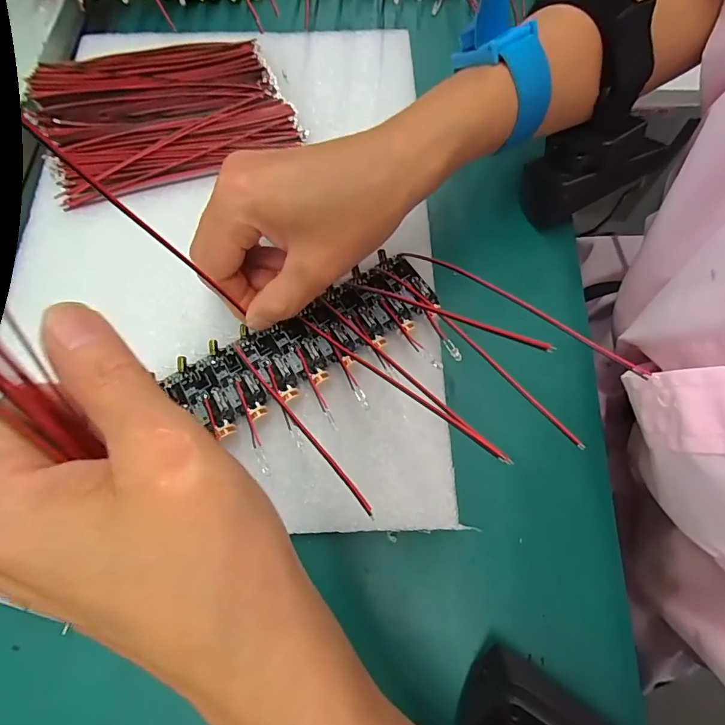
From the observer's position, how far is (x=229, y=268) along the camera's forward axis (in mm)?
184

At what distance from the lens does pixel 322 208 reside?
0.551 ft

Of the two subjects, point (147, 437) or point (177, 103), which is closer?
point (147, 437)

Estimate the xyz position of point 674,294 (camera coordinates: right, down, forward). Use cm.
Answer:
(13.1, -2.9, 19.1)

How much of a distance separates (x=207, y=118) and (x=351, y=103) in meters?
0.087

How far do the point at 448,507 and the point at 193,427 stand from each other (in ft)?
0.393

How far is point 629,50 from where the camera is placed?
0.193 m

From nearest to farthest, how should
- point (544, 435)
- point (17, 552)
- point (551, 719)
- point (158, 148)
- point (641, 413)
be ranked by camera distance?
point (17, 552) → point (551, 719) → point (641, 413) → point (544, 435) → point (158, 148)

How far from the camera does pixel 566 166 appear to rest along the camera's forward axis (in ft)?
0.747

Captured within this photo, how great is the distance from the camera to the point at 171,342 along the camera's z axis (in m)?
0.220

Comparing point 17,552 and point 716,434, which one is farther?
point 716,434

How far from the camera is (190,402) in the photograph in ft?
0.672

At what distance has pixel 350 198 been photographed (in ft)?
0.553

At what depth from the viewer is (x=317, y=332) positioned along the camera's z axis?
0.217m

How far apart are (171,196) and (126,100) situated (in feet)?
0.208

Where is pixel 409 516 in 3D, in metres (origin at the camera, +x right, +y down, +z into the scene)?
(0.020, 0.064, 0.189)

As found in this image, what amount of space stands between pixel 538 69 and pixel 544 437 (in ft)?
0.546

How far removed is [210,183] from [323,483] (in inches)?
7.13

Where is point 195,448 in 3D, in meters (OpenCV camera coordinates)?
(-0.039, 0.020, 0.106)

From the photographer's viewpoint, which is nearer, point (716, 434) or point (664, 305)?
point (716, 434)

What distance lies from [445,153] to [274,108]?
13.4 cm

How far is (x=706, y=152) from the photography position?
19.1 centimetres

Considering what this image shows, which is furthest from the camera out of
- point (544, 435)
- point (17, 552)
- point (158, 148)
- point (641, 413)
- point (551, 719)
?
point (158, 148)
